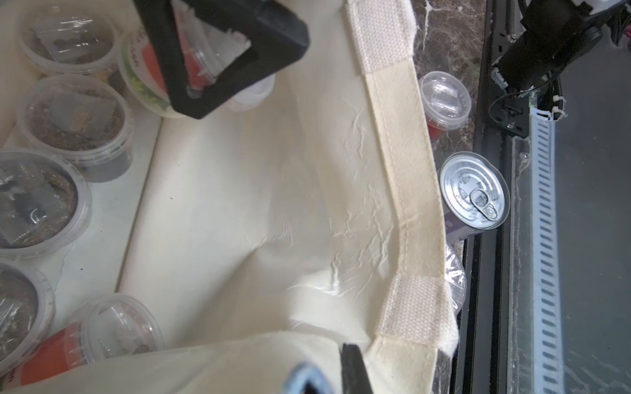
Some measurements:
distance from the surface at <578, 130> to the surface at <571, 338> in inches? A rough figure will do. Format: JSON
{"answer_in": 12}
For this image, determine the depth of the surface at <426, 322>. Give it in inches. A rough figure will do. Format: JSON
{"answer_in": 5}
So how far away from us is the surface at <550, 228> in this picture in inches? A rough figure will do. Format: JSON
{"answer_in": 14}
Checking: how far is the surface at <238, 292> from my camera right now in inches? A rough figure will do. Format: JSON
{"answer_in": 9}
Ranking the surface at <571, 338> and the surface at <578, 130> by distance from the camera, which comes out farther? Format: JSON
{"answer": "surface at <578, 130>"}
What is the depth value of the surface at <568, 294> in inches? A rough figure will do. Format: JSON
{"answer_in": 13}
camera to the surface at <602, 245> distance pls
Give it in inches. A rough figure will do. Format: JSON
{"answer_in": 14}
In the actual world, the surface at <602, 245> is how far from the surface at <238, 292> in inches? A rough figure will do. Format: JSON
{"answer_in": 19}
